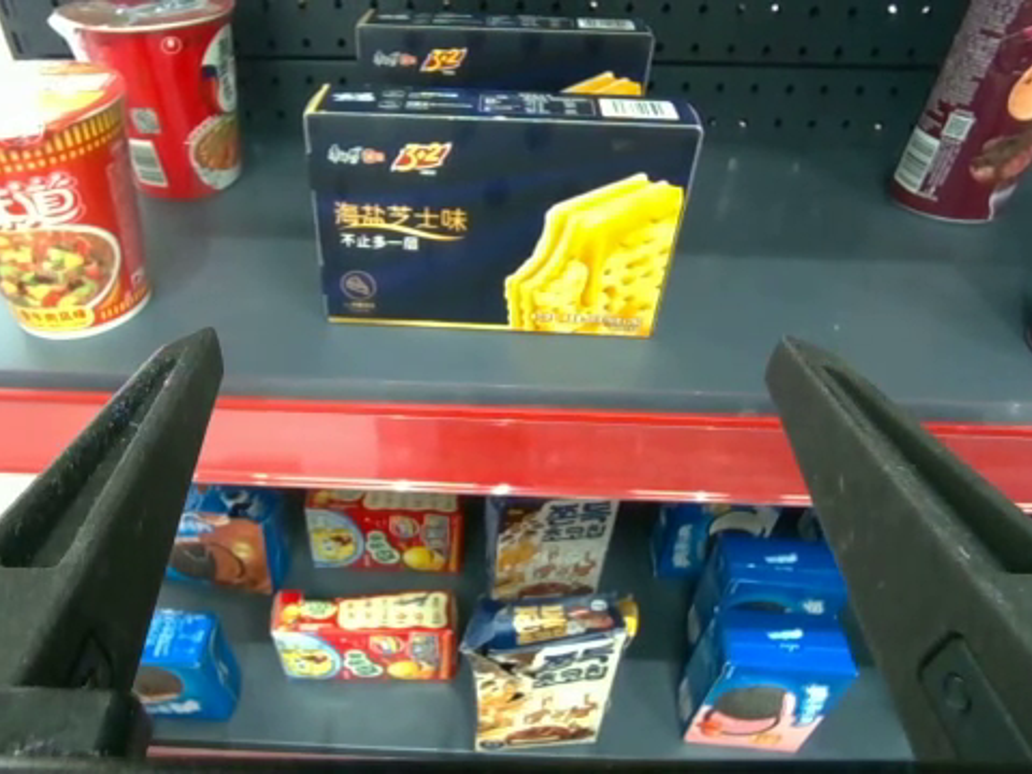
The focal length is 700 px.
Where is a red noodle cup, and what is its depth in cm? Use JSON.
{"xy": [20, 149], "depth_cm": 25.0}
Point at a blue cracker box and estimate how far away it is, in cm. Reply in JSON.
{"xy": [770, 674], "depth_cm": 47.5}
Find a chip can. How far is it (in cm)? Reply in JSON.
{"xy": [1028, 41], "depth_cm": 33.7}
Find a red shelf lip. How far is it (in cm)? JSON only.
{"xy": [289, 441], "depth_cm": 28.4}
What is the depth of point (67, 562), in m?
0.08
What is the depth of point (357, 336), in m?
0.31
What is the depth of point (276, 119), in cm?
49.2
